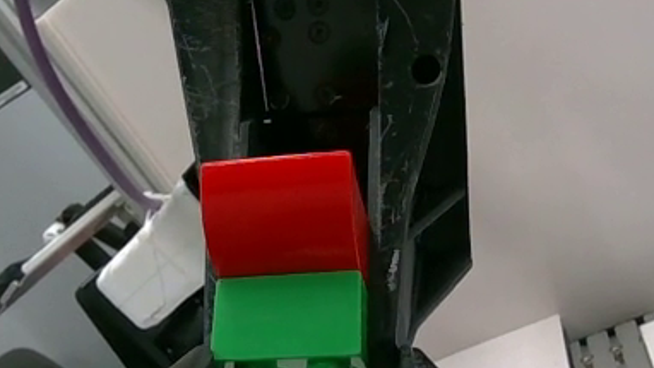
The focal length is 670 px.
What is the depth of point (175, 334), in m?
0.565
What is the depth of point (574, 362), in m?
0.678
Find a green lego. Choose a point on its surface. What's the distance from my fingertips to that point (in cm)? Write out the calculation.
Where the fingertips would meet: pixel (306, 364), depth: about 14.9 cm
Green lego: pixel (290, 338), depth: about 13.8 cm
Ahead = object depth - fingertip depth = 13.8 - 14.9 = -1.1 cm
Right of the fingertips: about -0.3 cm
Down from the fingertips: about -0.7 cm
Straight-line distance = sqrt(ahead^2 + right^2 + down^2) = sqrt((-1.1)^2 + (-0.3)^2 + (-0.7)^2) = 1.3 cm
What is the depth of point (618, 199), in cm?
65.1
